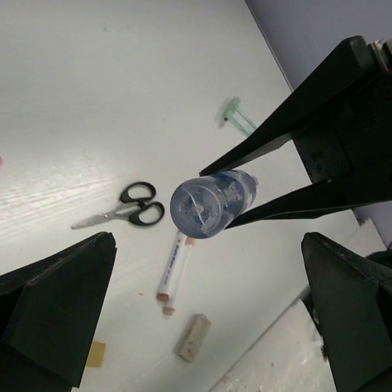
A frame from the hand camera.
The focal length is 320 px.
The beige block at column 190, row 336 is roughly 2.5cm across.
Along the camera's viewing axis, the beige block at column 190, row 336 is 38.2cm out.
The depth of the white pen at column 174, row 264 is 40.5cm.
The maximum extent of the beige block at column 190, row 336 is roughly 5.6cm.
